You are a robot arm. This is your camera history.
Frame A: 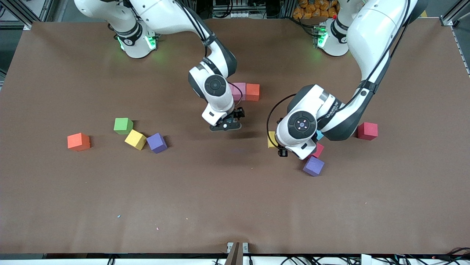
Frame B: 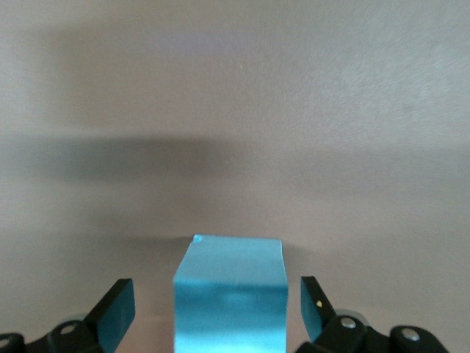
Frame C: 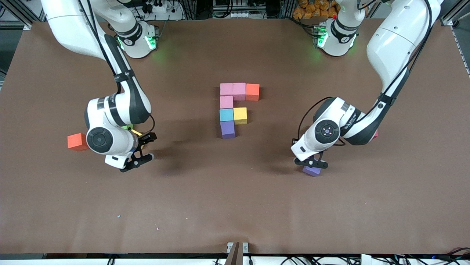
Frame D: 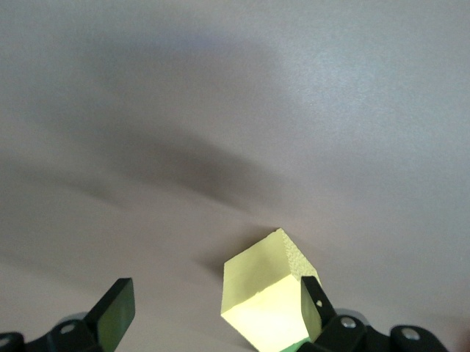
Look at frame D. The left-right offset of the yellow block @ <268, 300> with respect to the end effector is 3.4 cm right.
